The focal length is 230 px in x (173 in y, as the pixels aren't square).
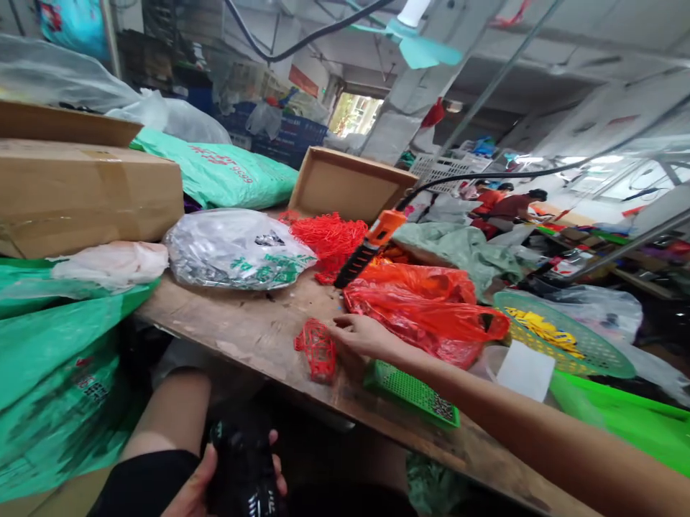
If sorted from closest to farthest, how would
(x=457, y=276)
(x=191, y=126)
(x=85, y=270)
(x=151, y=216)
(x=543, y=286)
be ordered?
(x=85, y=270) < (x=151, y=216) < (x=457, y=276) < (x=191, y=126) < (x=543, y=286)

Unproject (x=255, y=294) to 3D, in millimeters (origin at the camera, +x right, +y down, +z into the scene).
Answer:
(-191, 104, 462)

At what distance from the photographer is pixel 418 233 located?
754 millimetres

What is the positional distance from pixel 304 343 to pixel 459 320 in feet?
1.088

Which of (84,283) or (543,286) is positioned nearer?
(84,283)

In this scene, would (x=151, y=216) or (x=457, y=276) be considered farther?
(x=457, y=276)

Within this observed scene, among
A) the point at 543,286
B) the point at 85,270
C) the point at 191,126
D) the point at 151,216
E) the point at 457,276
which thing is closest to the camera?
the point at 85,270

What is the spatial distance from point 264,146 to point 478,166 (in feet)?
14.922

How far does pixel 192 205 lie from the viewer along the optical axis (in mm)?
552

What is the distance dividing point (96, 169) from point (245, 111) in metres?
2.570

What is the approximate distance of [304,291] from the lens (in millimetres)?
536

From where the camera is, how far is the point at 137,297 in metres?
0.317

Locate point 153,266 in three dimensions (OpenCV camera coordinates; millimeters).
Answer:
(-347, 18, 358)

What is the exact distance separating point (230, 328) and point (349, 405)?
24.0 centimetres

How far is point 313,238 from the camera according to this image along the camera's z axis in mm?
592

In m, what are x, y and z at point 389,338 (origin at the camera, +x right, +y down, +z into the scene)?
(0.060, 0.148, 0.336)

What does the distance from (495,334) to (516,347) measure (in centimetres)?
12.2

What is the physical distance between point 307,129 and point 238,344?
2.755 meters

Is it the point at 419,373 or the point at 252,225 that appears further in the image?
the point at 252,225

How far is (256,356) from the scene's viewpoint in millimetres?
343

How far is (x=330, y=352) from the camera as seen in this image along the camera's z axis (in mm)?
378

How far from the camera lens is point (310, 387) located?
1.104 ft

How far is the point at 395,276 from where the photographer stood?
1.857 ft
